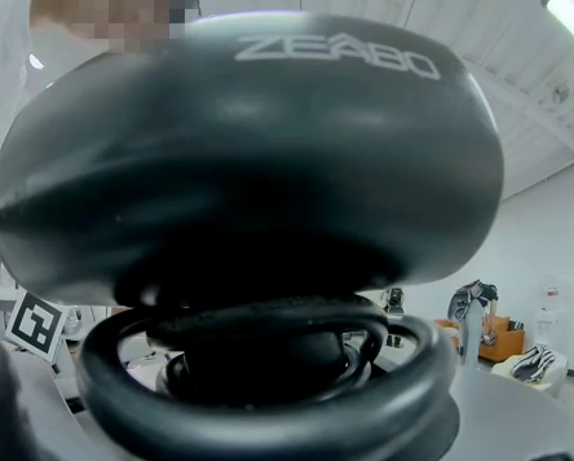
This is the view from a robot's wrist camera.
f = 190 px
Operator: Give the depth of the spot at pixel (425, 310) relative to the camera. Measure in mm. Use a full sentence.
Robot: The spot at pixel (425, 310) appears at a camera distance of 3629 mm.
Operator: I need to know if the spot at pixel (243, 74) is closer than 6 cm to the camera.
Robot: No
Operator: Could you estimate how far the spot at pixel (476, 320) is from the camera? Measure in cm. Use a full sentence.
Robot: Seen from the camera, the spot at pixel (476, 320) lies at a depth of 157.8 cm.
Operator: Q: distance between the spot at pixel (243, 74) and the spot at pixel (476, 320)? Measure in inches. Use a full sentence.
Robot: The vector from the spot at pixel (243, 74) to the spot at pixel (476, 320) has a length of 117.7 in.
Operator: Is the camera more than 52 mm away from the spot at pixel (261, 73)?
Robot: Yes
